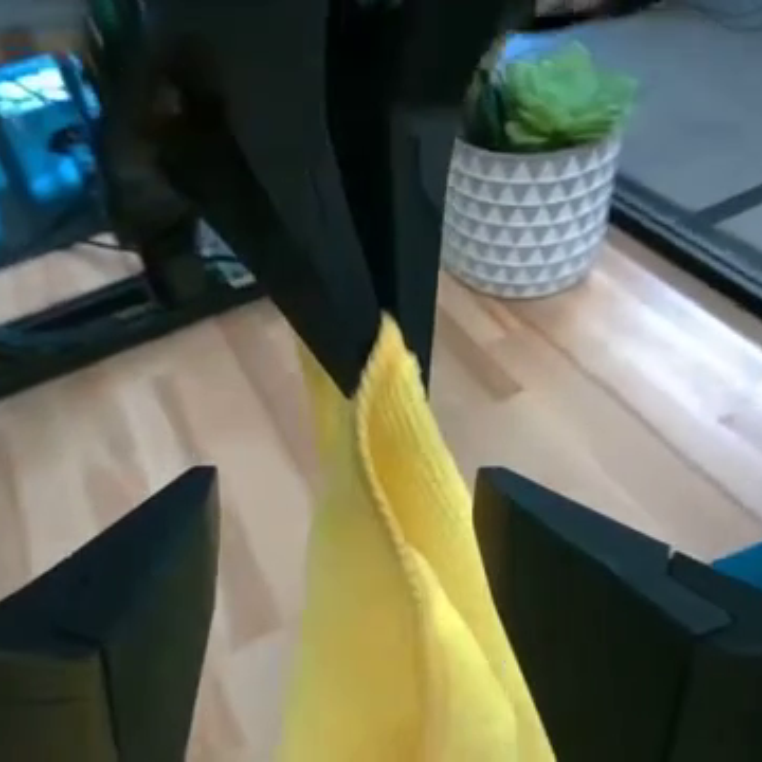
Question: Alignment to the yellow towel at pixel (388, 360), two components please: lateral and vertical.
Answer: 6 mm right / 14 mm up

Question: What advance is still needed to bring the fingertips level with the yellow towel at pixel (388, 360)?
Answer: 26 mm

